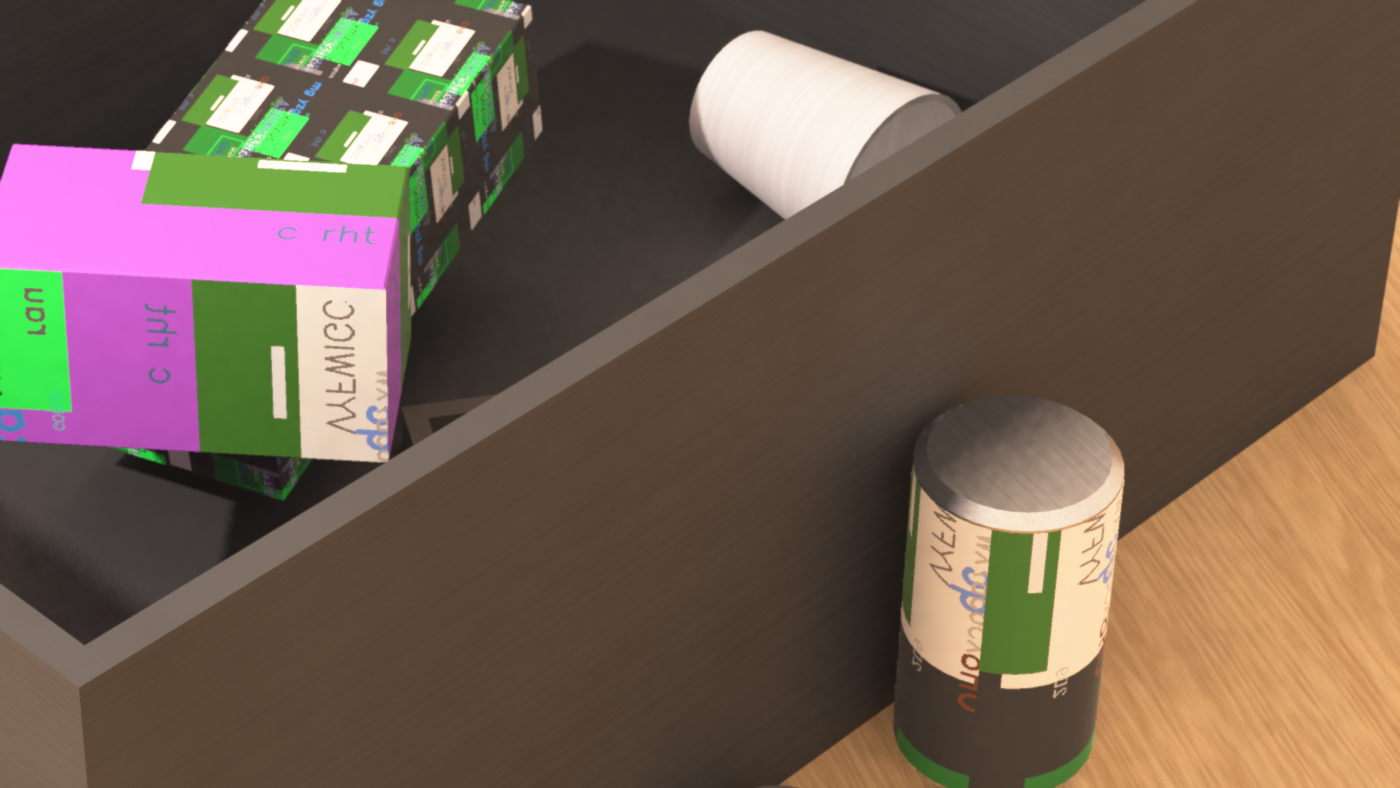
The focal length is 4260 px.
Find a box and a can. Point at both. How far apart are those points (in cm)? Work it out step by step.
Box: pixel (203, 302), depth ≈ 132.4 cm
Can: pixel (1006, 593), depth ≈ 132.1 cm
Offset across the image ≈ 26.5 cm
Depth offset = 132.4 − 132.1 = 0.3 cm
Distance = √(offset across the image² + depth offset²) = √(26.5² + 0.3²) = 26.5 cm
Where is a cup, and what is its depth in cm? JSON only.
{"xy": [804, 118], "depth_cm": 156.8}
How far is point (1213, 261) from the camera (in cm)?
144.4
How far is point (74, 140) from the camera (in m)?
1.581
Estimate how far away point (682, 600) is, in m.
1.288
